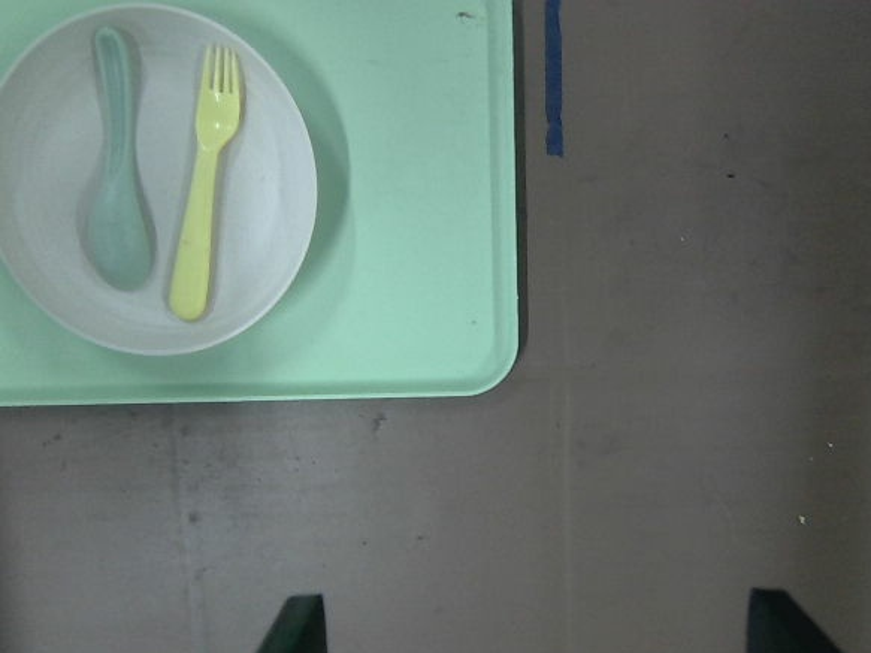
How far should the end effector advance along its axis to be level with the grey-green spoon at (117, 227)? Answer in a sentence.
Depth-wise, along the approach, the grey-green spoon at (117, 227) lies in front of the fingers by 27.5 centimeters.

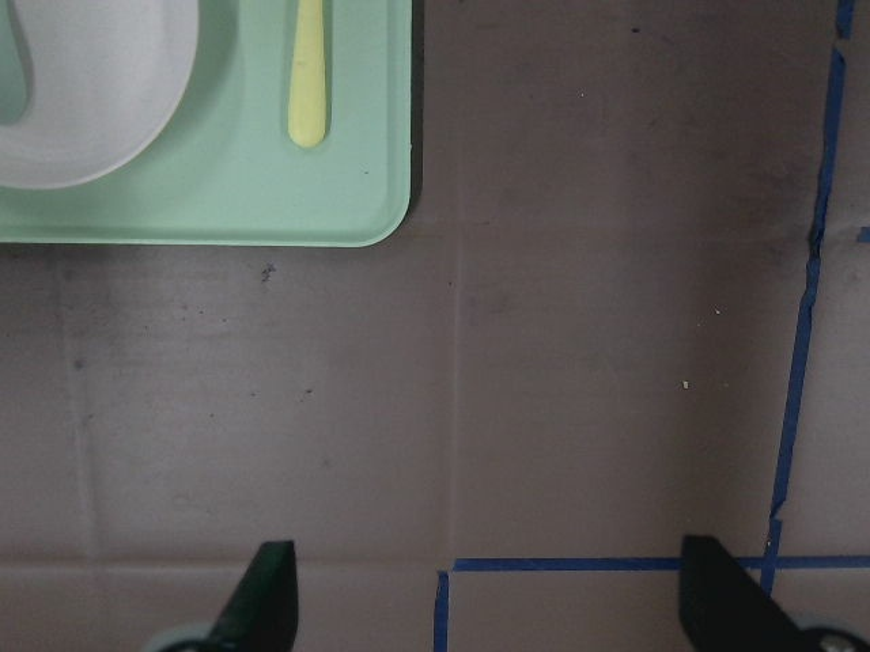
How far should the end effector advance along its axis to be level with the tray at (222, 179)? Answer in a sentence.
Depth-wise, along the approach, the tray at (222, 179) lies in front of the fingers by 24.1 centimeters.

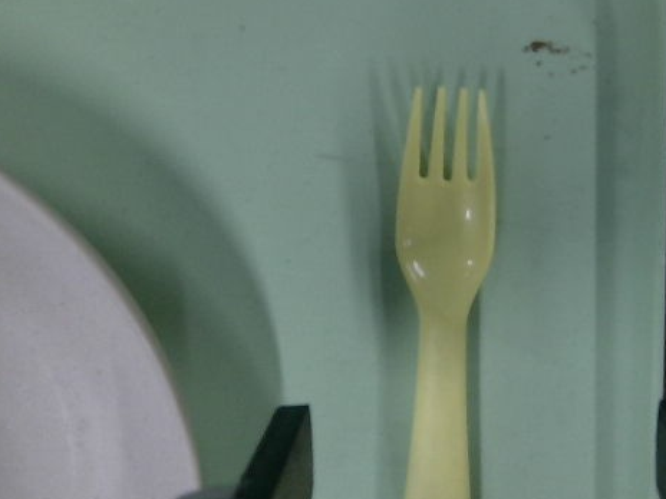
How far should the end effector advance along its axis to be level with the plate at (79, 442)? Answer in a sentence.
Depth-wise, along the approach, the plate at (79, 442) lies in front of the fingers by 1.7 centimeters.

